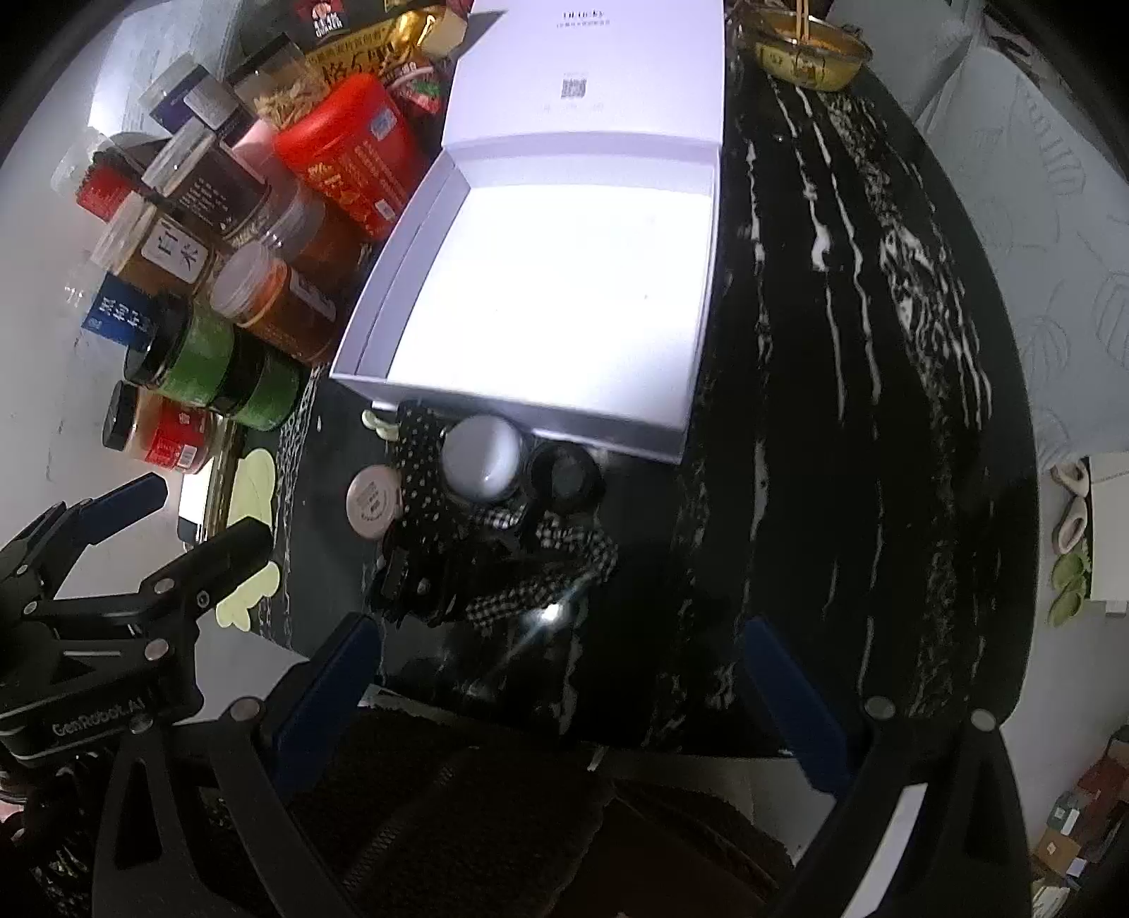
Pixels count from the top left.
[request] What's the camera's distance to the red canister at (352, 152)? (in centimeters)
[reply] ~22.6 cm
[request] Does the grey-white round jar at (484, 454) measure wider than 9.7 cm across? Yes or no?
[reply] no
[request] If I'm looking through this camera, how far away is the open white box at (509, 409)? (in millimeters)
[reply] ~242 mm
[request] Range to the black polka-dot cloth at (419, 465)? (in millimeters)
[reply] ~249 mm
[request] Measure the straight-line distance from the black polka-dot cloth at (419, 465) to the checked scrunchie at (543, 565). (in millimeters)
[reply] ~94 mm
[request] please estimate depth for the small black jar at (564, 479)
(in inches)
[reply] ~10.5 in
